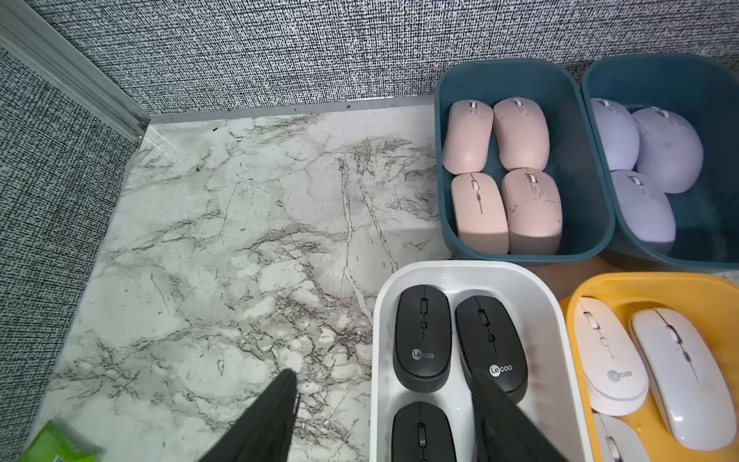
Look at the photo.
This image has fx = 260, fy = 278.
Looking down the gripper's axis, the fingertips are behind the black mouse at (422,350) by 0.107 m.
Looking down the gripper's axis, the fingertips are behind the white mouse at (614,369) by 0.091 m.
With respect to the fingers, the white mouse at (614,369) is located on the right.
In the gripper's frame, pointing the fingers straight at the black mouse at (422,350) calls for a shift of 0.042 m to the right and 0.110 m down.
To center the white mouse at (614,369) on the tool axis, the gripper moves 0.211 m to the right and 0.115 m down.
